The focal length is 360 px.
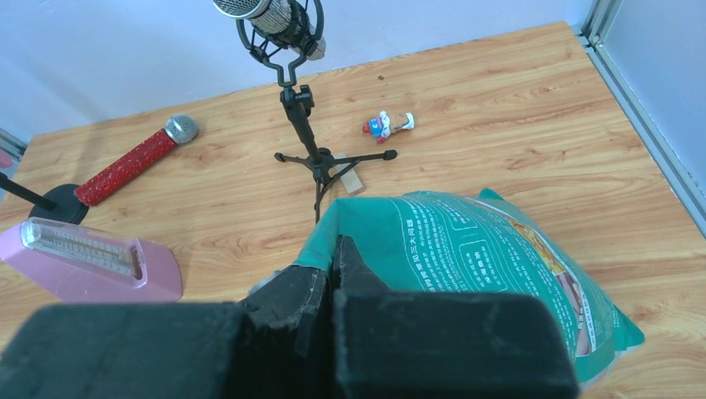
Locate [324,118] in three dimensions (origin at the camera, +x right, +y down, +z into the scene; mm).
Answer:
(-44, -139, 629)

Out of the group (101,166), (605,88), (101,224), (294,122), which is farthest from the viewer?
(101,166)

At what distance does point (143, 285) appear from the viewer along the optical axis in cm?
46.1

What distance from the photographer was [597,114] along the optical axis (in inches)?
20.67

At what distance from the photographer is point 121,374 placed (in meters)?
0.030

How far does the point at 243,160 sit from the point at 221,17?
0.776ft

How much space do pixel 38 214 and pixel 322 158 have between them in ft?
1.752

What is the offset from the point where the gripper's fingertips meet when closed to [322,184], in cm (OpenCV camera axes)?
(-3.4, -3.7, 39.0)

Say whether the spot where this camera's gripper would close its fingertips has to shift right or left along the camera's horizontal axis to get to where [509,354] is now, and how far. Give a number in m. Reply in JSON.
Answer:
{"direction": "right", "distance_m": 0.020}

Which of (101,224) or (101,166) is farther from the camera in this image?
(101,166)

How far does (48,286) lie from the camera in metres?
0.395

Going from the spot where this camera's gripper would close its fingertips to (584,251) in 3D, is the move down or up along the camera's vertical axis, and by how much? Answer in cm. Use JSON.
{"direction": "down", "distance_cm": 4.8}

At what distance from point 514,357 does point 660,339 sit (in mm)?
488

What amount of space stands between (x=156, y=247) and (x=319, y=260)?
1.650ft

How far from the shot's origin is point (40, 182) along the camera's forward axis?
696 mm

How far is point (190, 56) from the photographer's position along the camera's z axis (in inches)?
25.20

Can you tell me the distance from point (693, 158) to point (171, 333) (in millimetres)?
671

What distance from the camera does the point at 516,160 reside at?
1.687 feet

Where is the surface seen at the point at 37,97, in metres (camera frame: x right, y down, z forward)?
(-0.609, -0.195, 0.690)

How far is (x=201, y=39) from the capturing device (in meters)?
0.613

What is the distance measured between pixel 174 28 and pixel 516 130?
57.9cm

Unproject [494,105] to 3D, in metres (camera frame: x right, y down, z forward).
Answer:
(0.232, -0.147, 0.570)

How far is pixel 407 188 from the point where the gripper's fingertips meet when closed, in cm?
39.1

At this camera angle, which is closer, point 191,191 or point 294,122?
point 294,122

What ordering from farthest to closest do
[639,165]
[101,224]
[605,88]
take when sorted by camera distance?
[101,224] > [605,88] > [639,165]

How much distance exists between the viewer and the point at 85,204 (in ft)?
2.029

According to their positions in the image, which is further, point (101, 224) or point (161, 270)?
point (101, 224)
